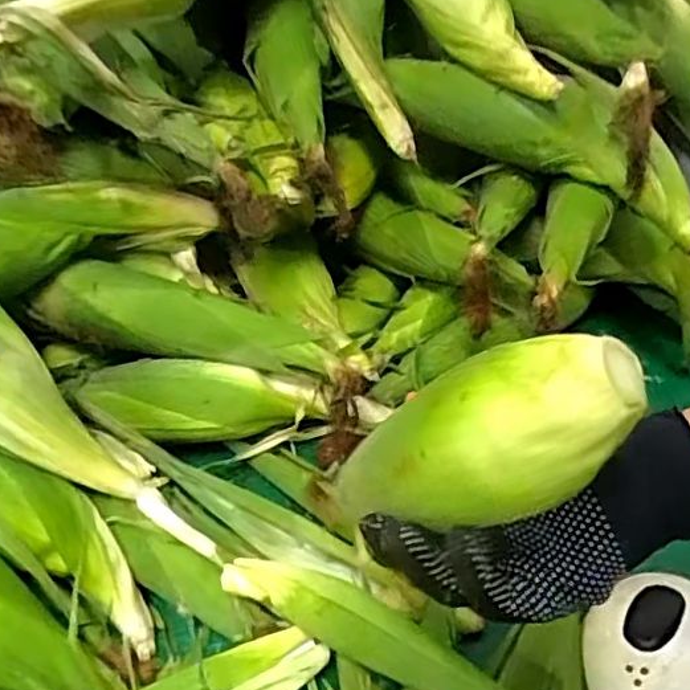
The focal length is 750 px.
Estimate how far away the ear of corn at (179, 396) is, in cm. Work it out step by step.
Edge pixels: (68, 397), (323, 397)
Real size ~ 20.0 cm
Size in the image = 323 - 68 = 255 px
Depth = focal length * real size / size in the image = 750 * 20.0 / 255 = 58.8 cm
